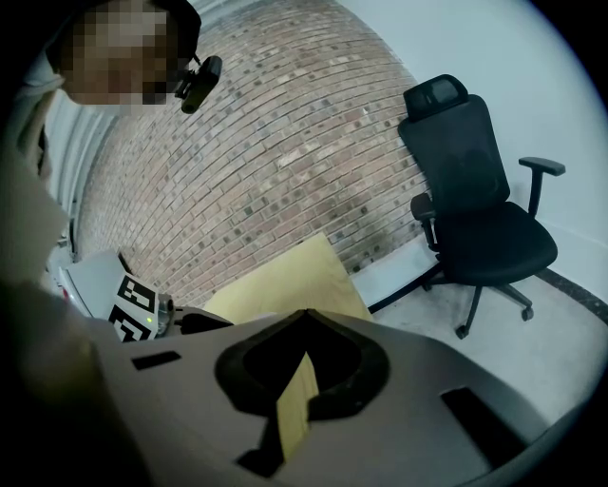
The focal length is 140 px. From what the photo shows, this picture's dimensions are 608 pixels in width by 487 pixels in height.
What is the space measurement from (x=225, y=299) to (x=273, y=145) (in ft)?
2.381

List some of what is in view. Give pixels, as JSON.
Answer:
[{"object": "black office chair", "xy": [475, 190]}]

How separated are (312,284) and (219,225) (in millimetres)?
700

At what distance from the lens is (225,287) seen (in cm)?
61.7

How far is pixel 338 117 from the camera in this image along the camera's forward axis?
0.598 metres

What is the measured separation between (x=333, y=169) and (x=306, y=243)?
1.371ft

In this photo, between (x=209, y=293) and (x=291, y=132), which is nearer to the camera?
(x=291, y=132)

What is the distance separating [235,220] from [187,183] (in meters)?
0.375

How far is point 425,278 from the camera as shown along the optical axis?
799 mm

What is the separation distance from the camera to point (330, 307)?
19.6cm

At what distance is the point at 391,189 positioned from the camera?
2.326 ft

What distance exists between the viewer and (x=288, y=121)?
23.58 inches

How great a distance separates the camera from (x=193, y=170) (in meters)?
0.642

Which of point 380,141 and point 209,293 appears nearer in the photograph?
point 380,141

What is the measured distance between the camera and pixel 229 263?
2.652ft

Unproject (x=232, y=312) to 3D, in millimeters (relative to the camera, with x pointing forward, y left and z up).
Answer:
(346, 203, -205)

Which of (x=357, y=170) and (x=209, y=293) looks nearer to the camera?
(x=357, y=170)

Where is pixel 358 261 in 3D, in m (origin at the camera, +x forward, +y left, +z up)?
(0.826, -0.318, -0.136)
